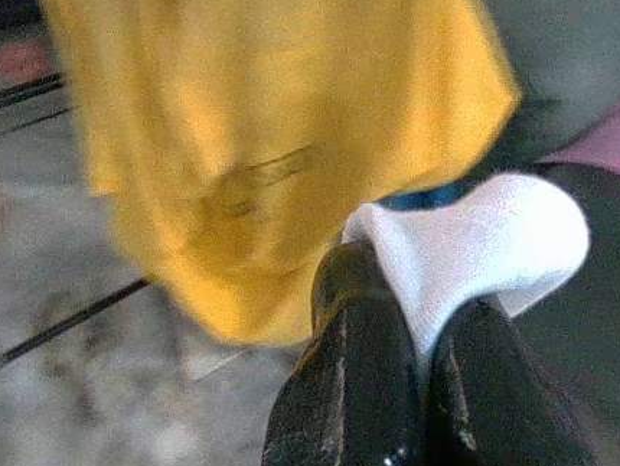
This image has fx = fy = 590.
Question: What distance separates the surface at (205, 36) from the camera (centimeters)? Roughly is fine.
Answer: 43 cm.

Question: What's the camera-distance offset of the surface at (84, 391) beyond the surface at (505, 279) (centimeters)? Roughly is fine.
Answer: 82 cm.

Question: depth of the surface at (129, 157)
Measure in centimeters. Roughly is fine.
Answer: 52 cm.

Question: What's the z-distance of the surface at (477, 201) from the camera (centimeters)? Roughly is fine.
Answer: 9 cm.

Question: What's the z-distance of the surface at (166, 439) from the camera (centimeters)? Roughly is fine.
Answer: 84 cm.

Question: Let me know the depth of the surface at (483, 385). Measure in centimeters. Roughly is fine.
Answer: 6 cm.

